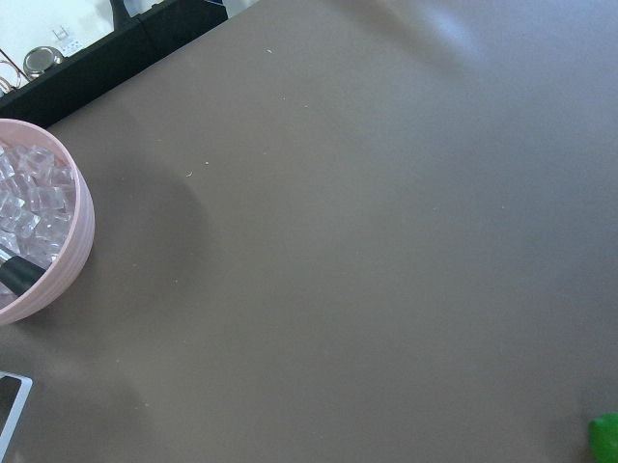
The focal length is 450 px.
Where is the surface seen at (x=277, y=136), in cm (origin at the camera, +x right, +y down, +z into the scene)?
(-3.6, -11.0, 50.5)

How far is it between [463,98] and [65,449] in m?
0.538

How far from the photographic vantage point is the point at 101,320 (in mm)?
444

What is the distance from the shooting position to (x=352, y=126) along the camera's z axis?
50.4 centimetres

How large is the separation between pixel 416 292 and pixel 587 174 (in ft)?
0.741

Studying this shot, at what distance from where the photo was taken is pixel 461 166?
1.579 feet

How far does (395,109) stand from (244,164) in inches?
7.13

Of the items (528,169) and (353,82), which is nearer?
(528,169)

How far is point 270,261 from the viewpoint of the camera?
455mm

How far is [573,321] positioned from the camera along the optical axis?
1.381 feet

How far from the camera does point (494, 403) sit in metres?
0.400

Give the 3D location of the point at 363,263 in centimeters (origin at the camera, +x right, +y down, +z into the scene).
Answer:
(5.4, 3.0, 45.0)

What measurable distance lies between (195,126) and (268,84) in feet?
0.327

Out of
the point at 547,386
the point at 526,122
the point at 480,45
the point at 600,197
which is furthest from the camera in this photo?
the point at 480,45

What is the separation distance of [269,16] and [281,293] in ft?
1.162

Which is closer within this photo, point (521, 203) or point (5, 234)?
point (5, 234)

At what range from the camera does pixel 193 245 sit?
0.466m

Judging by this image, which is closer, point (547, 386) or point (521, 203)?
point (547, 386)

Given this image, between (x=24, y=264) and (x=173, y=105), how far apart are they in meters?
0.238

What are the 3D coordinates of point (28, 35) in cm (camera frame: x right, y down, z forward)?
(-35.2, -25.0, 55.9)

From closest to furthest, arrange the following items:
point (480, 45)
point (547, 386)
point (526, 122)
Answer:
1. point (547, 386)
2. point (526, 122)
3. point (480, 45)

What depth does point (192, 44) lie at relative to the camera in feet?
1.823

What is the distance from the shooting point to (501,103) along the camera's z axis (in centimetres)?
50.5
